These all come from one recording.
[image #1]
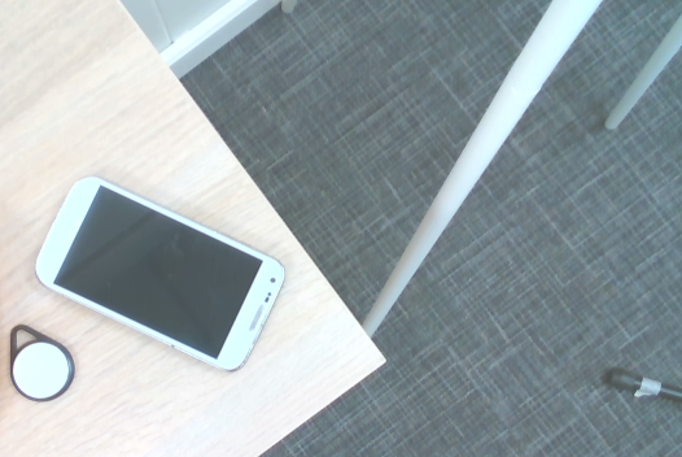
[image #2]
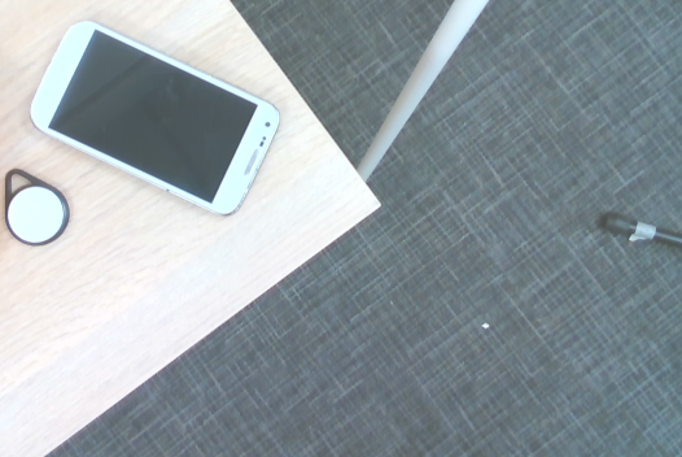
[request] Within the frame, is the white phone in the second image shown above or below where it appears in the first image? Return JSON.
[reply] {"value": "above"}
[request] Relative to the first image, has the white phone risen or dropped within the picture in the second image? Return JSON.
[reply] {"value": "risen"}
